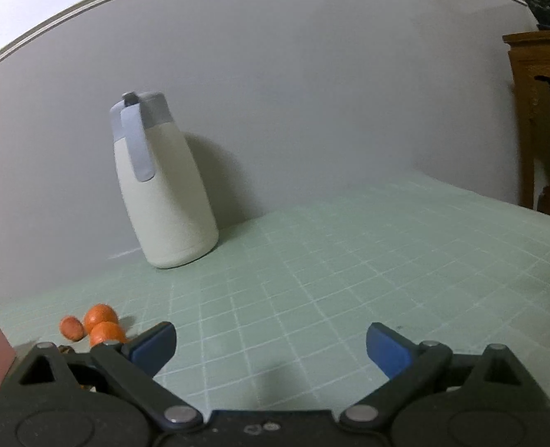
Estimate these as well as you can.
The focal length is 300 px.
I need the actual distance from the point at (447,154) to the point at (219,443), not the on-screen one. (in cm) Approx. 76.4cm.
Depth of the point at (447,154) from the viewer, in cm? Approx. 64.5cm.
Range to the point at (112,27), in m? Approx. 0.441m.
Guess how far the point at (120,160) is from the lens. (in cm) Approx. 40.4cm.
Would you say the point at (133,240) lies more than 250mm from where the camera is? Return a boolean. True
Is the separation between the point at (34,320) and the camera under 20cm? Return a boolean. False
